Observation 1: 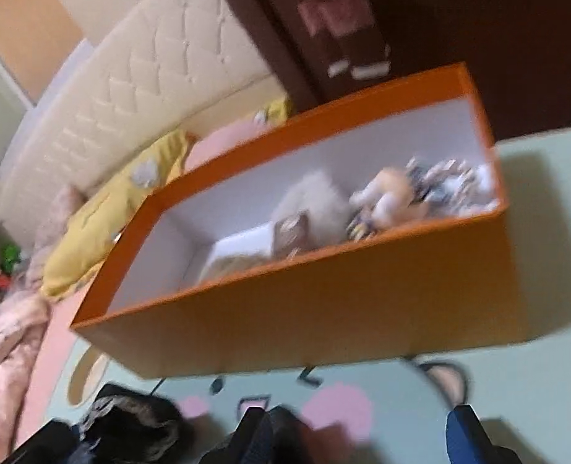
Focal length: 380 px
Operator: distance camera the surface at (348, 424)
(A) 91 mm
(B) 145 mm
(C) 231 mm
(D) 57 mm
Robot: B
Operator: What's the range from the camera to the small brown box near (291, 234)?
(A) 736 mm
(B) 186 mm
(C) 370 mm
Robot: B
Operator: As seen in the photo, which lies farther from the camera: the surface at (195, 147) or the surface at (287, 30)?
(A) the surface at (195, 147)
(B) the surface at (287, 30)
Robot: A
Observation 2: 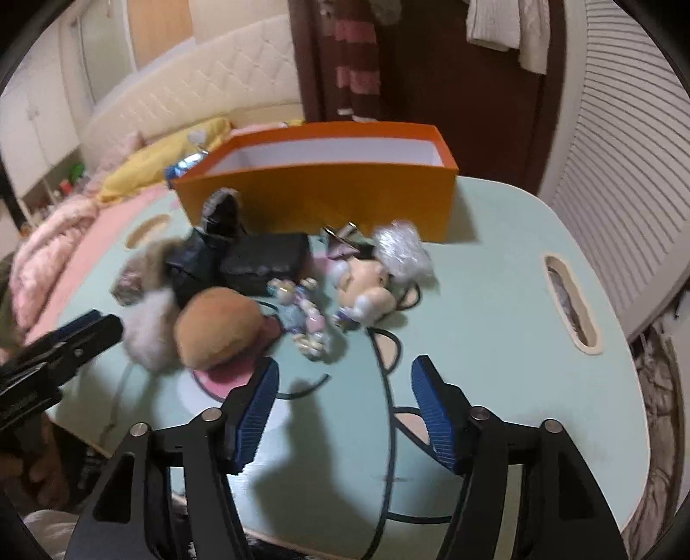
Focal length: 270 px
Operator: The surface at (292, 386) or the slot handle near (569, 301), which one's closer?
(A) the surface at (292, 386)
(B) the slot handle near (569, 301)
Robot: A
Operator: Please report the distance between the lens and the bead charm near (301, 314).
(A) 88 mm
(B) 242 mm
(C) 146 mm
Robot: C
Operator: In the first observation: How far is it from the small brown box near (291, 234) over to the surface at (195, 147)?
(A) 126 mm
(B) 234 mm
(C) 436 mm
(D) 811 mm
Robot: D
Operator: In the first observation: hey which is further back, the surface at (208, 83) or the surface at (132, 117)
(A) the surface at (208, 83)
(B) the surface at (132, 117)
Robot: B
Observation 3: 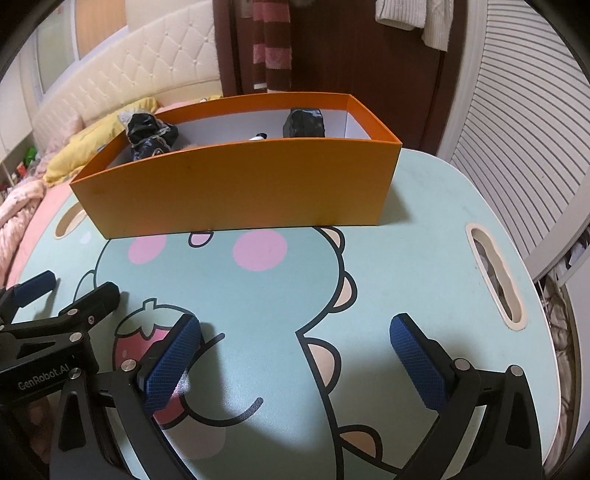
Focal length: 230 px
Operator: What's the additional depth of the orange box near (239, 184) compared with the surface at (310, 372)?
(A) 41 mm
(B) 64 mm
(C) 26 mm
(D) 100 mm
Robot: C
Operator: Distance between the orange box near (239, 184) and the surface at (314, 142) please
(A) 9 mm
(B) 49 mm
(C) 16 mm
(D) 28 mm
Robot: B
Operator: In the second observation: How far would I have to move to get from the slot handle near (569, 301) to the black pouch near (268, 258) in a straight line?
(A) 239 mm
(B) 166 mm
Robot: A
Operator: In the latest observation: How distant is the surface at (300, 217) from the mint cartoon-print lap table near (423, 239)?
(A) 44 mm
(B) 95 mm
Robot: B
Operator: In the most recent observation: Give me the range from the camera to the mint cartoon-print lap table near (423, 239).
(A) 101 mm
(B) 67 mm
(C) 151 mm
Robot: C
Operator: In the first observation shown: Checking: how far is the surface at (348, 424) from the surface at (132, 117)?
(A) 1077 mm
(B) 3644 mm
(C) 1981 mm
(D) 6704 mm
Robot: A
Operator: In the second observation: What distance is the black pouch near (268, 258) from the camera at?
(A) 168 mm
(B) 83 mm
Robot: A
